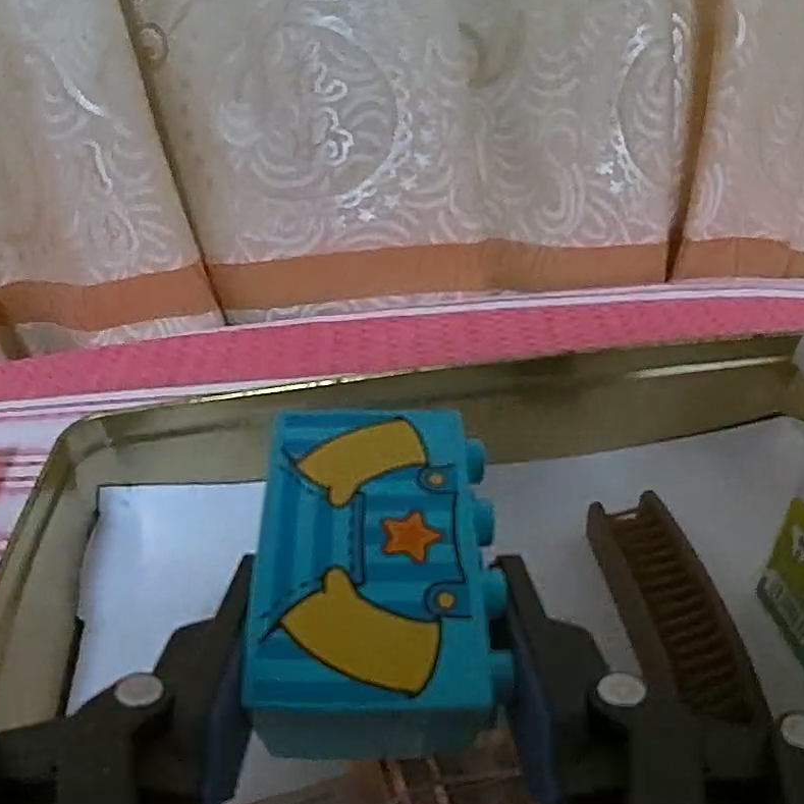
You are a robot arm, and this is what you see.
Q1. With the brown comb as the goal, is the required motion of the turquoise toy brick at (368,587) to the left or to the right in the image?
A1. right

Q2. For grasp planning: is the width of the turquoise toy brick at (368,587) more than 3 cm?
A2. yes

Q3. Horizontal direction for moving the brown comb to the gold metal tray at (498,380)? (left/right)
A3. left

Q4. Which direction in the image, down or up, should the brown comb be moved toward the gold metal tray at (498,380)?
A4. up

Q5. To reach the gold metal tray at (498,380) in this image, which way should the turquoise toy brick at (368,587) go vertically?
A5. up

